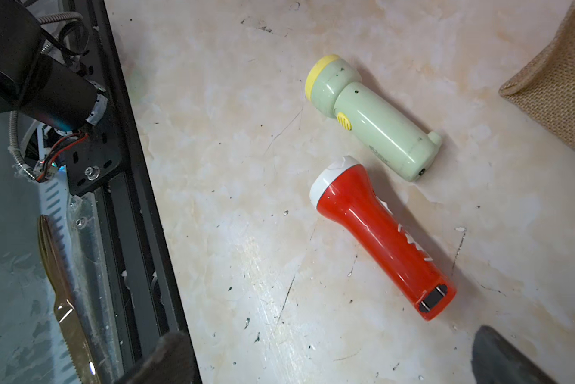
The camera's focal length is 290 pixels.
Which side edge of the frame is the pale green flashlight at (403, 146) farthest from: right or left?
Left
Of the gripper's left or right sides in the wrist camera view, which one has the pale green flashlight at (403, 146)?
Right
